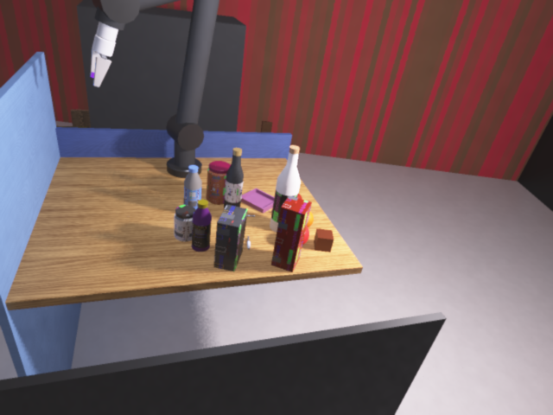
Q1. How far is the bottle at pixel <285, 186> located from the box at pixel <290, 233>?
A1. Around 0.6 feet.

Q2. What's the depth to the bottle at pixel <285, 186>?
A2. Around 3.9 feet.

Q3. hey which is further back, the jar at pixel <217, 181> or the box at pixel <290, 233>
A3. The jar.

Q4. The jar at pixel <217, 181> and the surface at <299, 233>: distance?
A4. Around 1.4 feet.

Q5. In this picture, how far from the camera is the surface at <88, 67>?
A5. Around 6.8 feet.

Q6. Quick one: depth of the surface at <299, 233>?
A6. Around 3.5 feet.

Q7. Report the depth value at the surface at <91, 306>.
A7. Around 6.1 feet.

